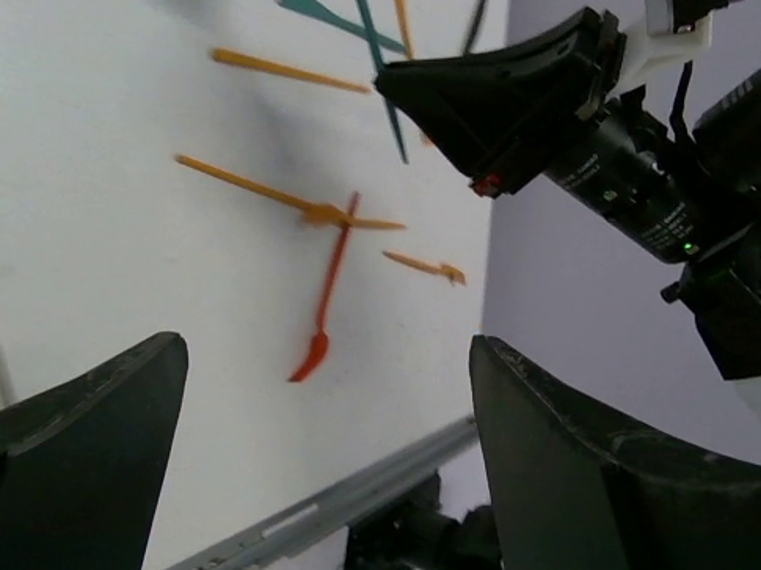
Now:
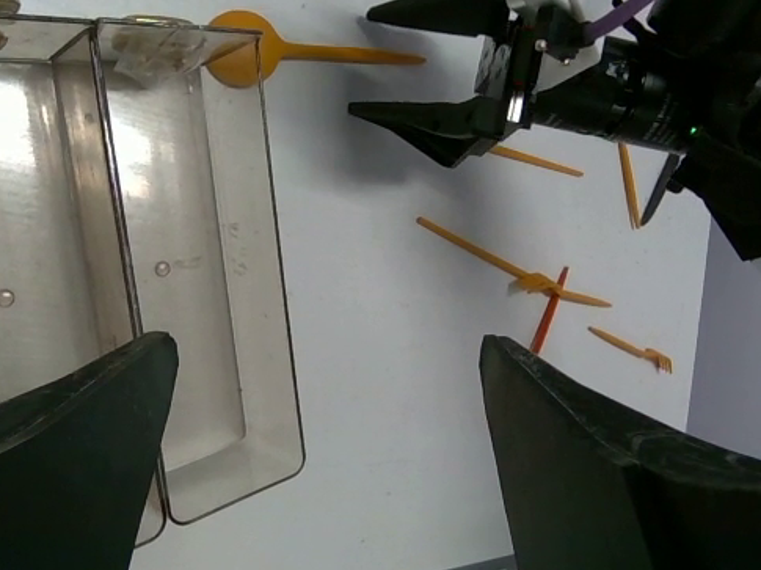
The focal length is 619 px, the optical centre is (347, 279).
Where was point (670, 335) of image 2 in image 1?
[462, 250]
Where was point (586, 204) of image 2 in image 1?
[374, 124]
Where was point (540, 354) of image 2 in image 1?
[335, 287]
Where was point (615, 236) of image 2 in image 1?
[407, 155]
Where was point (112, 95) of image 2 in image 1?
out of view
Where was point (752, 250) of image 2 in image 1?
moved
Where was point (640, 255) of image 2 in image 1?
[432, 172]
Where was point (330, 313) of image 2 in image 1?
[71, 282]
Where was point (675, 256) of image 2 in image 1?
hidden
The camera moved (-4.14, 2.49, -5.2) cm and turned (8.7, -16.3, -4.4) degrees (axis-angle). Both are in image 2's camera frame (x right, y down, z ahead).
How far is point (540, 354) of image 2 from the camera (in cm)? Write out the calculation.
Same point in image 1: (335, 287)
Lens distortion: small
Without the rotation = (335, 287) rotated by (-8.7, 16.3, 4.4) degrees = (512, 391)
Parallax in y = 391 − 354 = 37 px
Pixels from centre = 391 − 279 = 112 px
Depth = (focal length × move down − pixels from centre × move ahead) / parallax = (619 × 2.49 − 112 × (-5.2)) / 37 = (1541.31 − (-582.4)) / 37 = 2123.71 / 37 = 57.4 cm
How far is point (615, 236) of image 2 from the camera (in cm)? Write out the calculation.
Same point in image 1: (407, 155)
Lens distortion: small
Without the rotation = (407, 155) rotated by (-8.7, 16.3, 4.4) degrees = (599, 258)
Parallax in y = 258 − 236 = 22 px
Pixels from centre = 258 − 279 = -21 px
Depth = (focal length × move down − pixels from centre × move ahead) / parallax = (619 × 2.49 − (-21) × (-5.2)) / 22 = (1541.31 − 109.2) / 22 = 1432.11 / 22 = 65.1 cm
